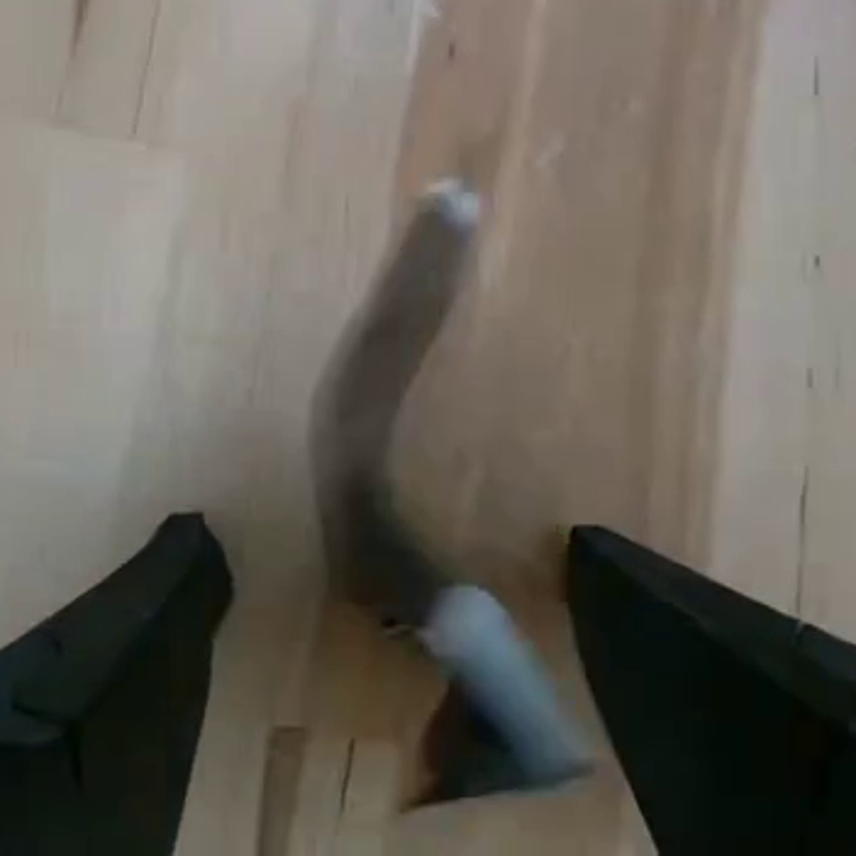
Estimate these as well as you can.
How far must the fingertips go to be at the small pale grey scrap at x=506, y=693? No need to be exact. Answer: 2 centimeters
